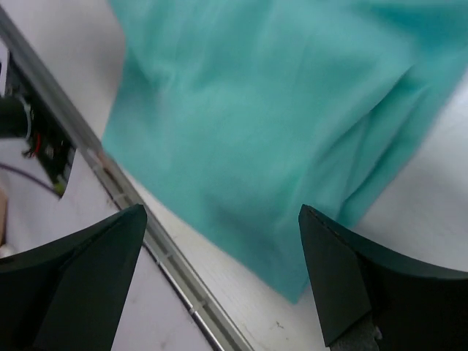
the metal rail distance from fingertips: 18 centimetres.
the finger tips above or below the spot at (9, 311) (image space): Above.
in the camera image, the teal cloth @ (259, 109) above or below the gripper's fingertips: Above.
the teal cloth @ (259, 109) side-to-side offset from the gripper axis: Right by 2 centimetres.
